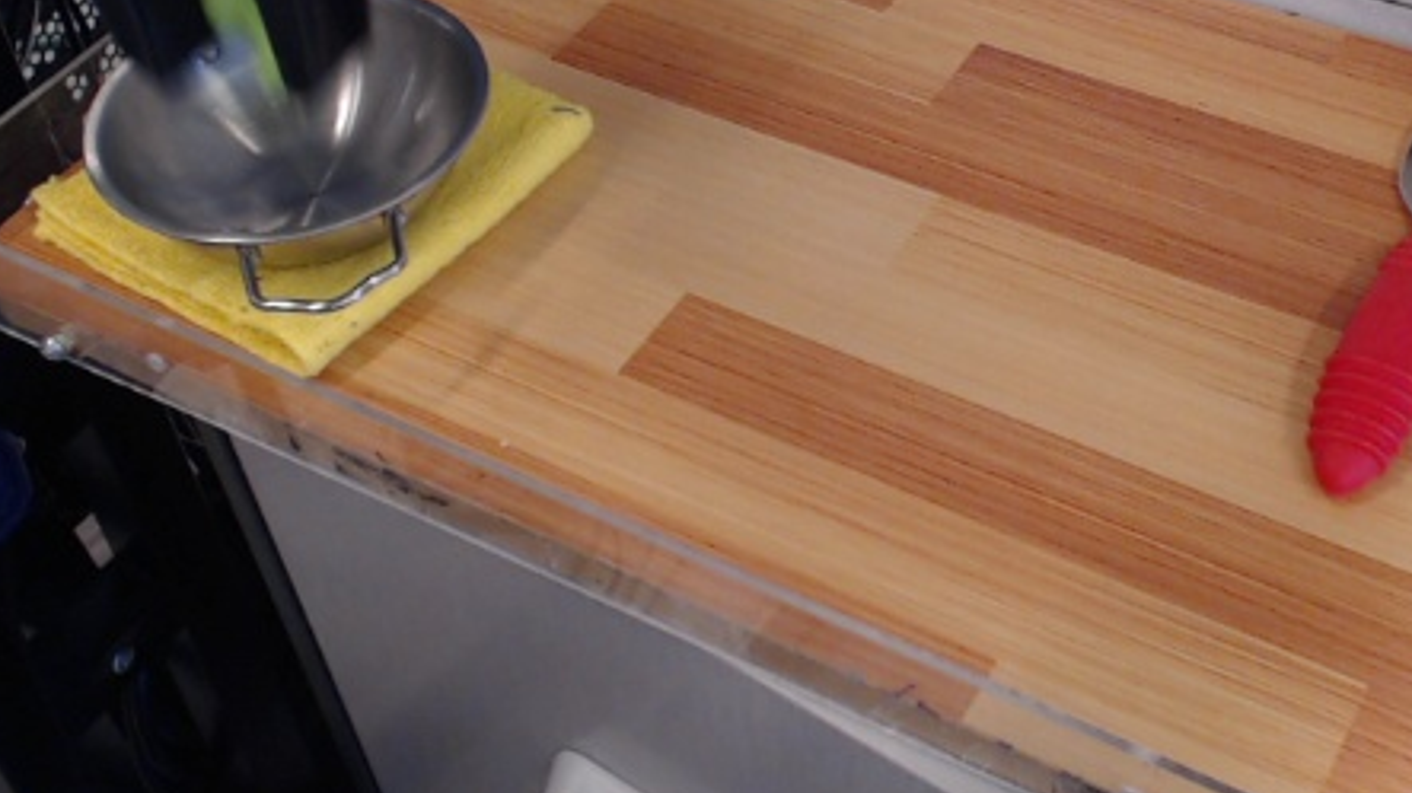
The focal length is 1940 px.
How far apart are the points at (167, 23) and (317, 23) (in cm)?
5.1
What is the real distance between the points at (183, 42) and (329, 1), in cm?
4.4
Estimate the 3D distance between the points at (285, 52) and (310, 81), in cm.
0.9
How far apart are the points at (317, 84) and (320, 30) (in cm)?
1.5
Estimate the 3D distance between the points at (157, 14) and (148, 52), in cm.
0.9
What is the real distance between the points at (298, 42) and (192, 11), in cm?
4.9
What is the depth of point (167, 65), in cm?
46.4
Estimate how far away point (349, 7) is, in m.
0.460
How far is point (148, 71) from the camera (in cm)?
46.1
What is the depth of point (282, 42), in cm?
44.1
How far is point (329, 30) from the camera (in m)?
0.454
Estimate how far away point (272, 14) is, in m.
0.436
